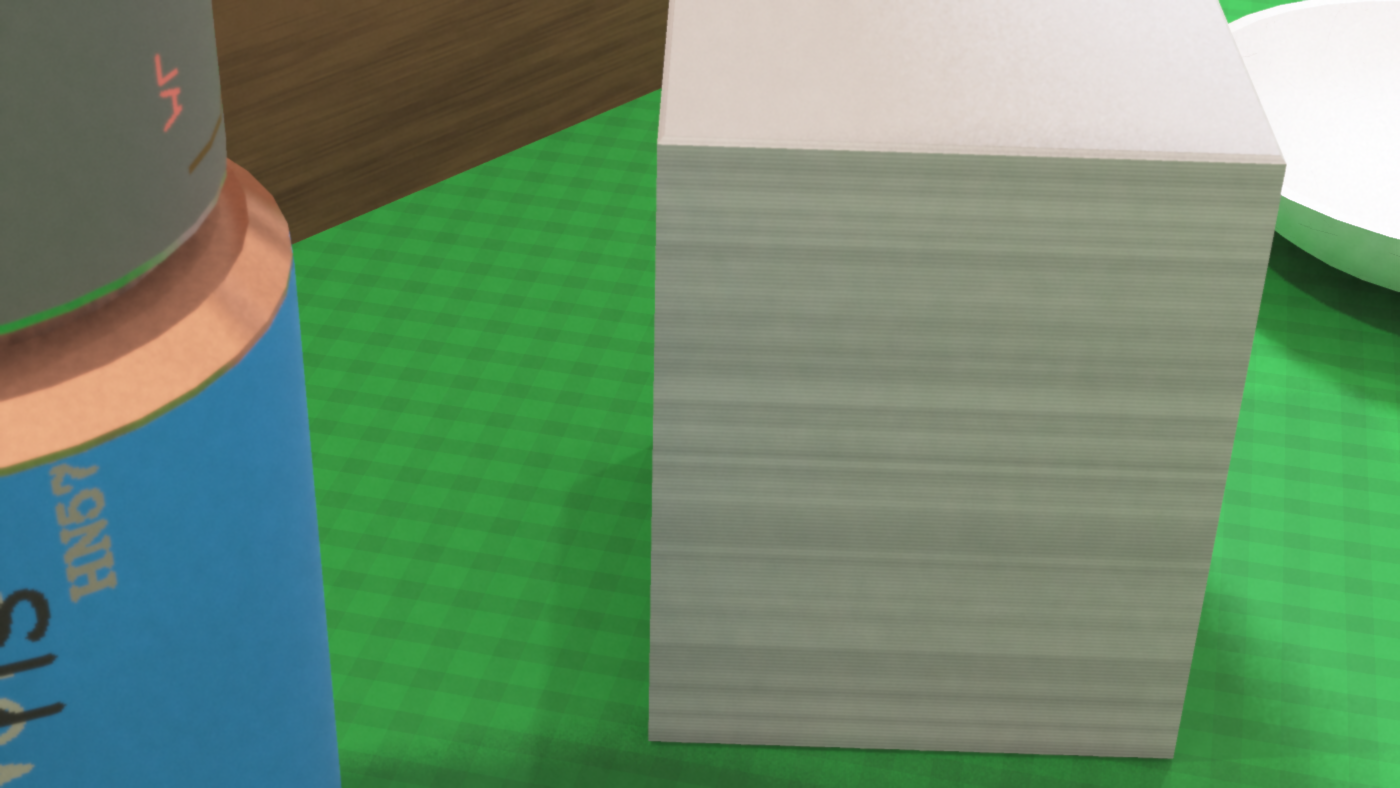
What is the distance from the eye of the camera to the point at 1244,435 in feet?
1.284

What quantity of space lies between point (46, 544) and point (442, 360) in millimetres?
206

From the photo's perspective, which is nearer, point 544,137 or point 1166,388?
point 1166,388

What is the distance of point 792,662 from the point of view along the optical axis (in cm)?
31.2

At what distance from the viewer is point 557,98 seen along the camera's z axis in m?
0.478

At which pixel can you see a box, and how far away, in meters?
[947, 367], 0.284 meters

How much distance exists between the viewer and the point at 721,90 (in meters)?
0.278

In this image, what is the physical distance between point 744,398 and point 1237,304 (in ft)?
0.208

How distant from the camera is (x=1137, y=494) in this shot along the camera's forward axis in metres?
0.295

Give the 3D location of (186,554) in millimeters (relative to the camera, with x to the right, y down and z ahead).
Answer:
(-49, 15, 213)

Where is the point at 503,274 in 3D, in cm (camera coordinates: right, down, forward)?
(-3.8, -2.3, 43.1)

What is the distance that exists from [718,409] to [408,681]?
75 mm

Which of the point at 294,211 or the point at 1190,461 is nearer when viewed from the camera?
the point at 1190,461

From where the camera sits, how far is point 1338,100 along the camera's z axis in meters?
0.480

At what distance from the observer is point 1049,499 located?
295 millimetres

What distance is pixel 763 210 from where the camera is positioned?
0.272 metres

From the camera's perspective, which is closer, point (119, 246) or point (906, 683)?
point (119, 246)

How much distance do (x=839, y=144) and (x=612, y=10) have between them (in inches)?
8.69
